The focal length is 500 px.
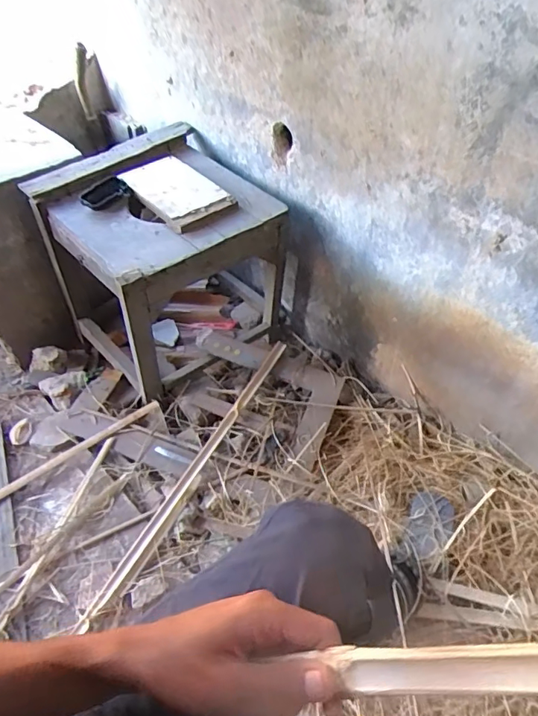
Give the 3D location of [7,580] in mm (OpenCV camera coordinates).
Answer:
(-508, 431, 961)

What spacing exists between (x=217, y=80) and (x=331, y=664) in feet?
3.837

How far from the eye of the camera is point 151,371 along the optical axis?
1.152 m

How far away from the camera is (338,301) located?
124.5 centimetres

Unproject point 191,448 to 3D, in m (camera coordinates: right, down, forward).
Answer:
(-0.178, 0.209, 1.146)

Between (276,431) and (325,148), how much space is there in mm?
636

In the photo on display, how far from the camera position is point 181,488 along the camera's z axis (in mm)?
1083

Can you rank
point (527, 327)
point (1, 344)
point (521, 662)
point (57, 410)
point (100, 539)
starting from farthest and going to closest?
point (1, 344) → point (57, 410) → point (100, 539) → point (527, 327) → point (521, 662)

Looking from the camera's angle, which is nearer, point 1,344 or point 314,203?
point 314,203

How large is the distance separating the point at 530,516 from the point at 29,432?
1.120 meters

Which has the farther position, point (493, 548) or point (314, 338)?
point (314, 338)

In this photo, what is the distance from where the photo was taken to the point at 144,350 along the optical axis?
1104 millimetres

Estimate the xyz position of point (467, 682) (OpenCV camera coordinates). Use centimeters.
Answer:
(10.5, 17.2, 26.2)

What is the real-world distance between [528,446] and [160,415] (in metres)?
0.841

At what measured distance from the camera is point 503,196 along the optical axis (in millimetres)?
799

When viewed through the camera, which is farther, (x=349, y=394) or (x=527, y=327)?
(x=349, y=394)

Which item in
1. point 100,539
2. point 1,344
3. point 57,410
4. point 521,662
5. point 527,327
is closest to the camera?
point 521,662

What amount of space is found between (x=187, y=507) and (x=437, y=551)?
50.9 cm

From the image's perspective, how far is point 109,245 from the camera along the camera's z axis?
101.4cm

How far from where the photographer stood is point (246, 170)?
1.215 m

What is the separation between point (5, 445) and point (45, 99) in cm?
107.1

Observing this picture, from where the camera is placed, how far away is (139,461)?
1.133 m

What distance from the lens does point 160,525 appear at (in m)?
1.029
